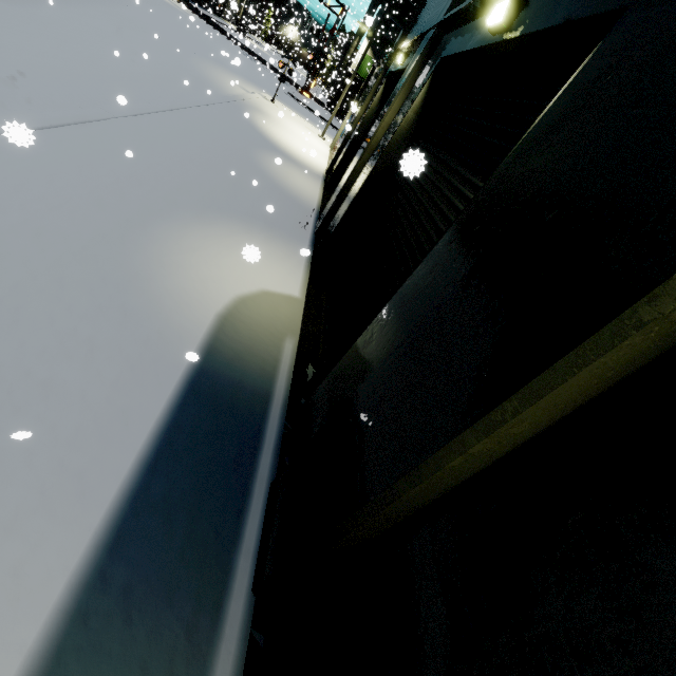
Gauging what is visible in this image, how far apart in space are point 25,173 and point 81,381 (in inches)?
141

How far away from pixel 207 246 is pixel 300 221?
3.94 meters

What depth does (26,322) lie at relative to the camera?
125 inches

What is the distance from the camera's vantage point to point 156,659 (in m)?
2.13

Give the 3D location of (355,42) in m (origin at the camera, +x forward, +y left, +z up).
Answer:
(45.84, -2.36, 40.04)

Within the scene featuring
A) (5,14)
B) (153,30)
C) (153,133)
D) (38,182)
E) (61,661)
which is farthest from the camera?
(153,30)

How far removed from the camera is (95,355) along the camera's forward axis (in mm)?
3311

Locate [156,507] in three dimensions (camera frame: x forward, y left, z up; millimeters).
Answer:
(2703, 1449, -1356)

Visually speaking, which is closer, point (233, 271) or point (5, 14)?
point (233, 271)

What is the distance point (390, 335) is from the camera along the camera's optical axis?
298 cm

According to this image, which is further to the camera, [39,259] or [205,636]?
[39,259]

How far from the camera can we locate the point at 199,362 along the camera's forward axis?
3936 mm

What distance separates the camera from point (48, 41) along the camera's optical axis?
29.7 feet

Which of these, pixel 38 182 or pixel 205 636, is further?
pixel 38 182

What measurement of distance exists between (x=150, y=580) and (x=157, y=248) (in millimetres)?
4218

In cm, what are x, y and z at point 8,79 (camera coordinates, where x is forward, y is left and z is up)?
(659, 642, 504)

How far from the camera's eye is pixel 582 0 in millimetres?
2627

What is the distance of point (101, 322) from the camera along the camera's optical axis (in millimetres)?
3617

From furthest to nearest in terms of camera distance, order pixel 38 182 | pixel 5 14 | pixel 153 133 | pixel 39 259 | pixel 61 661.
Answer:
pixel 5 14 → pixel 153 133 → pixel 38 182 → pixel 39 259 → pixel 61 661

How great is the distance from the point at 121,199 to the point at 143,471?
457cm

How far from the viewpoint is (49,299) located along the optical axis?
11.4 feet

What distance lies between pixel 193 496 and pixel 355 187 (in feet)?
23.6

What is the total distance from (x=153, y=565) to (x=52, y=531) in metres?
0.70
